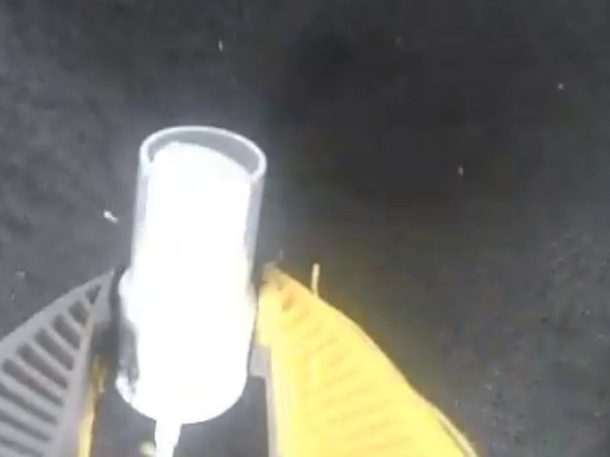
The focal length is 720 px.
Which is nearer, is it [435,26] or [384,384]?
[384,384]

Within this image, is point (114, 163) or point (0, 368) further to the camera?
point (114, 163)

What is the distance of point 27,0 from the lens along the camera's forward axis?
0.413 ft

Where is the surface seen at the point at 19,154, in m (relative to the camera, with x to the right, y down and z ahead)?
(-0.058, -0.015, 0.143)

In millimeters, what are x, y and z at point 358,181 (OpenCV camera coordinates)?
(11, -10, 155)

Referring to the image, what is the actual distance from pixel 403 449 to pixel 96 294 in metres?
0.06

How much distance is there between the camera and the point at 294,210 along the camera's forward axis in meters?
0.16

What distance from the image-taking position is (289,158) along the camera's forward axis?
150 millimetres

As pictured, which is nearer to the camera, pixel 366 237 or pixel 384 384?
pixel 384 384

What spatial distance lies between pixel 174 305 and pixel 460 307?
8.4cm

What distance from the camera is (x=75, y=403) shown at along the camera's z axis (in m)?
0.10

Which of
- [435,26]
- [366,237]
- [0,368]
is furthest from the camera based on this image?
[366,237]

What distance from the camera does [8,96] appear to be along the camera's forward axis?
13.6 cm

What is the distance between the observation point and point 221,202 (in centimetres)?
11.1

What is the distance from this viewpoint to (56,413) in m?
0.10

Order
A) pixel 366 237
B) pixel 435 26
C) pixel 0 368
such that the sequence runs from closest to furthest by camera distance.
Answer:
1. pixel 0 368
2. pixel 435 26
3. pixel 366 237

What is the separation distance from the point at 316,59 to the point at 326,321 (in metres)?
0.05

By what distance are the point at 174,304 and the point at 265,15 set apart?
0.184 feet

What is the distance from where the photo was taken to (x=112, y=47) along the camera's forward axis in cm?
13.3

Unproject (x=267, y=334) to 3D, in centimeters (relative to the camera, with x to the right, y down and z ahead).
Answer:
(-0.6, 1.8, 12.1)

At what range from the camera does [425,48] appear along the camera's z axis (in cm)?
14.0

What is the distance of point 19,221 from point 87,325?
0.05 m

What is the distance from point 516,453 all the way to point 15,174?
0.15 m
